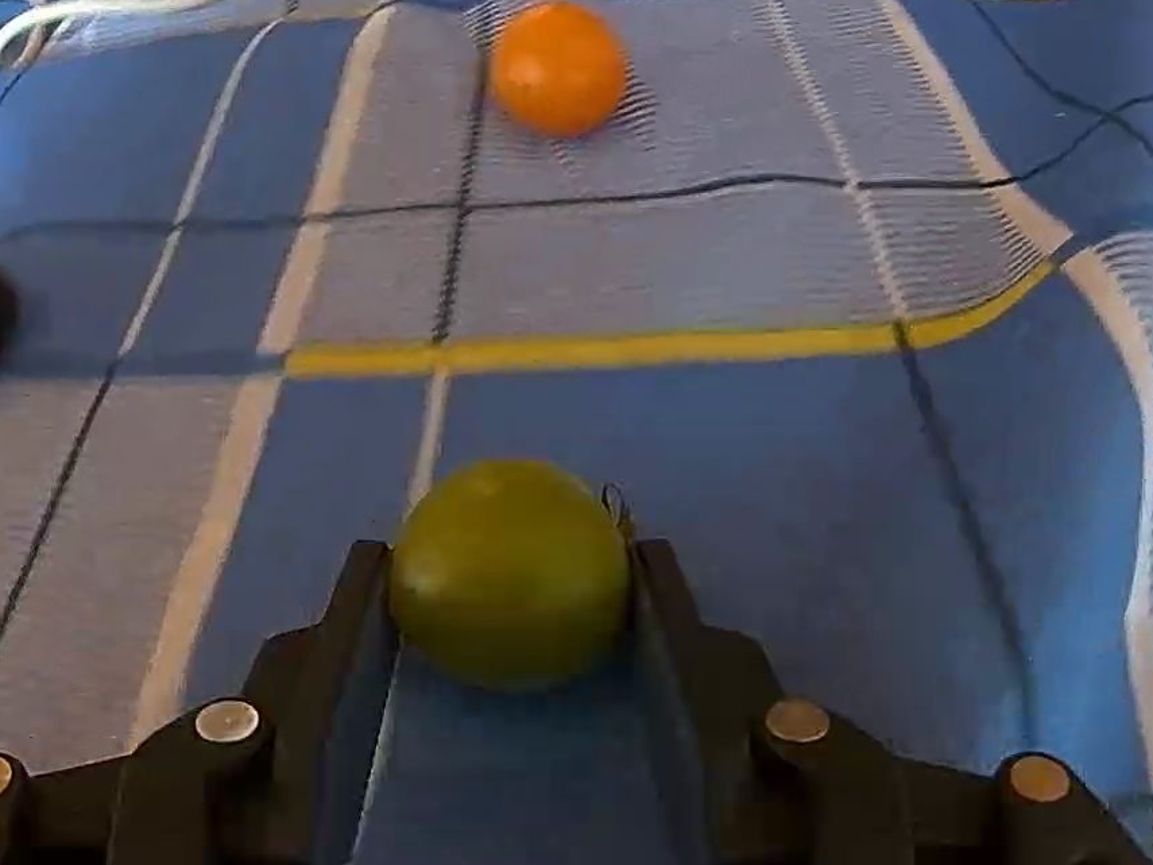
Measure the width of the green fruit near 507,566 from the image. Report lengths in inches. 1.2 inches
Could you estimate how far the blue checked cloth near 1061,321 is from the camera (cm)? 12.4 centimeters
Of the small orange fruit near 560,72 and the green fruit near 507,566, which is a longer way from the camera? the small orange fruit
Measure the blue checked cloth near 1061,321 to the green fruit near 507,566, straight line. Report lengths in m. 0.105 meters
